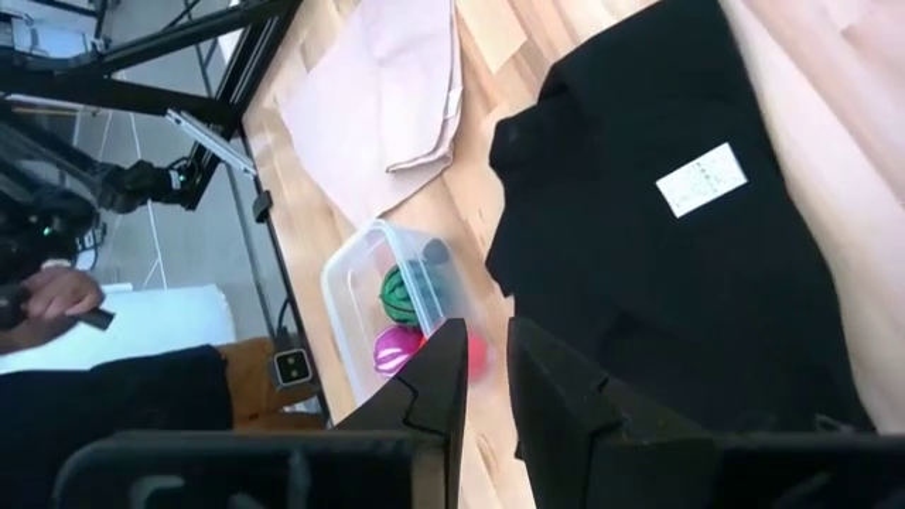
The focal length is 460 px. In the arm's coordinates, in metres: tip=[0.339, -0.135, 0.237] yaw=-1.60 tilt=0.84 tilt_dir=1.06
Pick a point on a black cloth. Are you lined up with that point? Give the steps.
Black cloth: at (689, 297)
Where the gripper would land if lowered straight down: (740, 289)
Offset right in the picture ≈ -0.027 m
Offset up in the picture ≈ -0.007 m
Picture right, in the arm's axes = (cos(yaw), sin(yaw)) = (cos(-1.60), sin(-1.60)) = (-0.029, -1.000)
Picture up, in the arm's axes = (-sin(yaw), cos(yaw)) = (1.000, -0.029)
Move = offset right × picture right + offset up × picture up = -0.027 × (-0.029, -1.000) + (-0.007) × (1.000, -0.029) = (-0.006, 0.027) m
Goal = tip + move = (0.339, -0.135) + (-0.006, 0.027) = (0.333, -0.108) m
Distance to move = √((-0.006)² + 0.027²) = 0.028 m
Lined up (within 0.02 m)? 0.028 ≥ 0.02, so no
